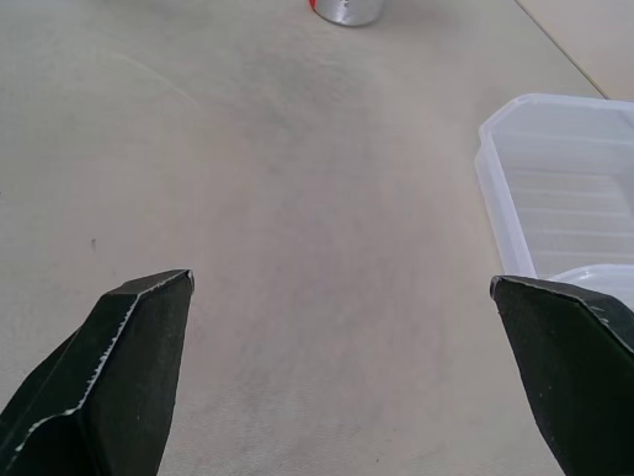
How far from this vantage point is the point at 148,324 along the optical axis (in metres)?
0.08

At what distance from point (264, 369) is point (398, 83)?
22.7 cm

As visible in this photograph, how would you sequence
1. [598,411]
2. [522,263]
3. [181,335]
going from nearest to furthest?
[598,411]
[181,335]
[522,263]

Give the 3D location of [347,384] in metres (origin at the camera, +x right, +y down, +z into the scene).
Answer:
(0.013, 0.066, 0.218)

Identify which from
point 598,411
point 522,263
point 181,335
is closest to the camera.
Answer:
point 598,411

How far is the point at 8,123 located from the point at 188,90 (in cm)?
10.4

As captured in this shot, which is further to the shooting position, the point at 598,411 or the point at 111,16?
the point at 111,16

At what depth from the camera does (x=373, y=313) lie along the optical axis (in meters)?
0.24

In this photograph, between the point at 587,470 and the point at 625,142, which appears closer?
the point at 587,470

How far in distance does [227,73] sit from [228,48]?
25 mm

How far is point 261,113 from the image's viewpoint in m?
0.30

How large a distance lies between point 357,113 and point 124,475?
28.2 centimetres

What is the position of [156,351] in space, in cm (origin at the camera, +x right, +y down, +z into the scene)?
(-2.8, 1.9, 8.2)

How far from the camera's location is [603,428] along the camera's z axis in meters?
0.07

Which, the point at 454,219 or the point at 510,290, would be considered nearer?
the point at 510,290

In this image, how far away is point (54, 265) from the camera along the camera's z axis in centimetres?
22.4

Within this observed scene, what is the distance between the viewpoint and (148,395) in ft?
0.25

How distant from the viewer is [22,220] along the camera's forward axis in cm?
23.2

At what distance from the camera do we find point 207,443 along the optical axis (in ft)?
0.64

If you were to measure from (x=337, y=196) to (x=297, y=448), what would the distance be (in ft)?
0.45

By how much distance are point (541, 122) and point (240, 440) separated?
0.844 feet

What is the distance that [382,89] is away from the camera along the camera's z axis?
33.7 centimetres

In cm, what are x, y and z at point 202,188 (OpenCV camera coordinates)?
(-6.3, -2.7, 26.4)
